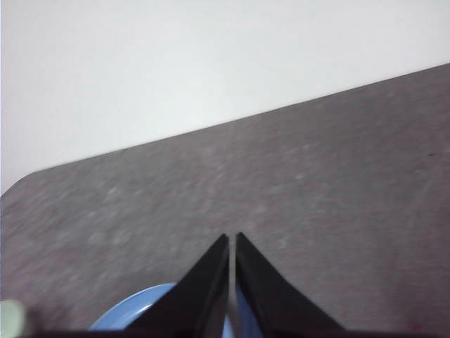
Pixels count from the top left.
| required end effector move to reach the blue plate located at (130, 312) | Left by 123 mm / down by 234 mm / forward by 196 mm. |
